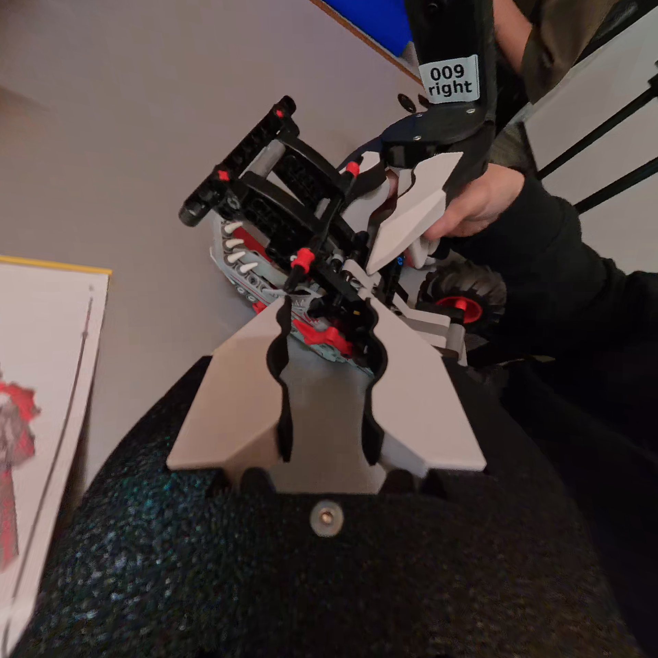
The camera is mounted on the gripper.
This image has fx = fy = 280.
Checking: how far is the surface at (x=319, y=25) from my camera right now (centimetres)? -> 36.2 cm
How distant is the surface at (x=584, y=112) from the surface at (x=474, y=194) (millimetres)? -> 3331 mm
